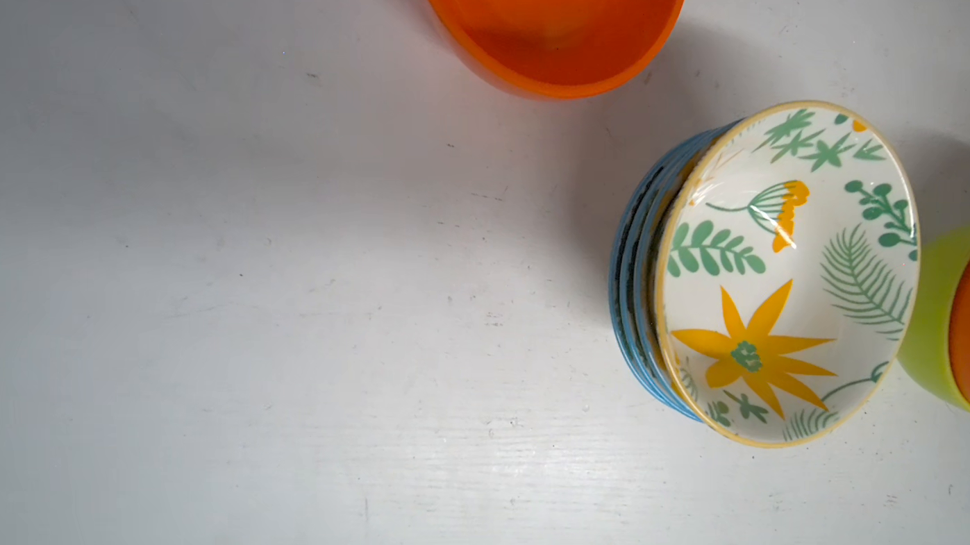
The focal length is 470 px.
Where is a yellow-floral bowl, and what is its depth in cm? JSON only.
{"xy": [786, 264], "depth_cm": 22.2}
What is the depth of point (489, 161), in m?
0.227
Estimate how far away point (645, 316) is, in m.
0.169
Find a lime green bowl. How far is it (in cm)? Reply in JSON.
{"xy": [925, 351], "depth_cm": 26.9}
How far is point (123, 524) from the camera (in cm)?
20.0
